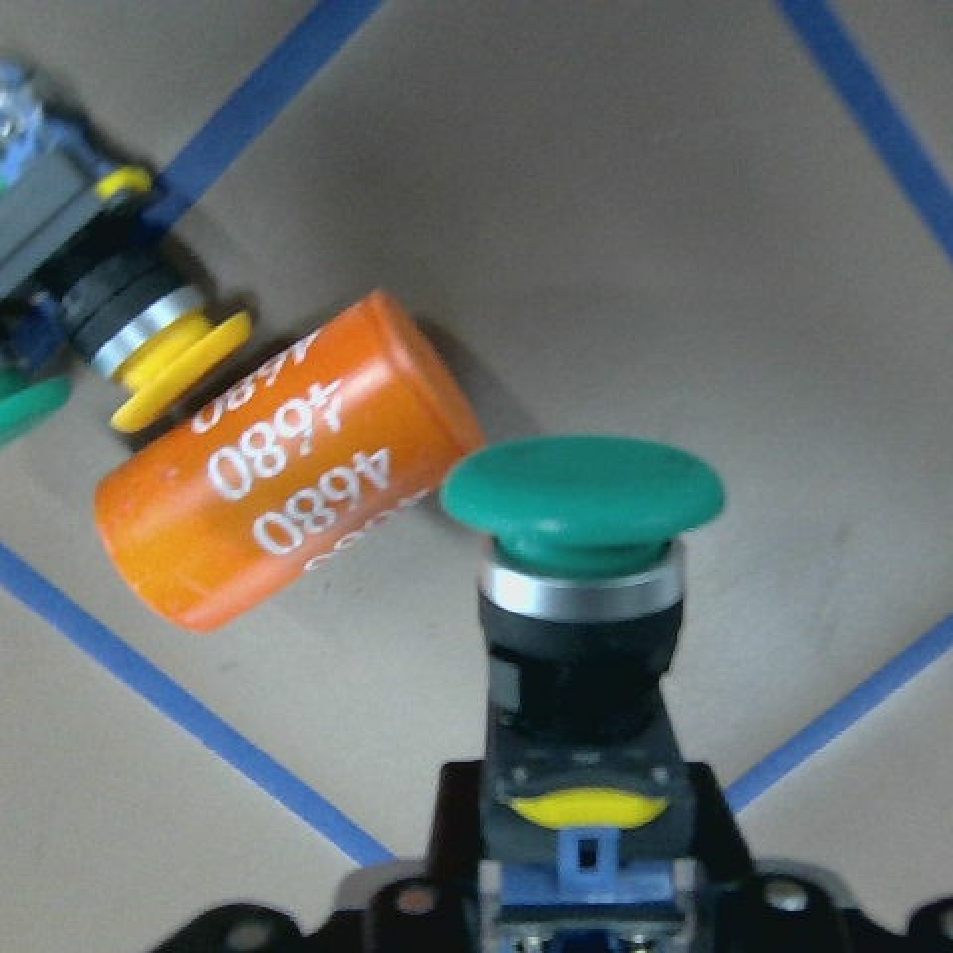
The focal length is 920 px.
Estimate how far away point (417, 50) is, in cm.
21.1
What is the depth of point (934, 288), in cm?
23.9
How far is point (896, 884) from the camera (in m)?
0.305
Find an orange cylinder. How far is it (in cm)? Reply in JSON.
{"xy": [346, 427], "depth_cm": 19.5}
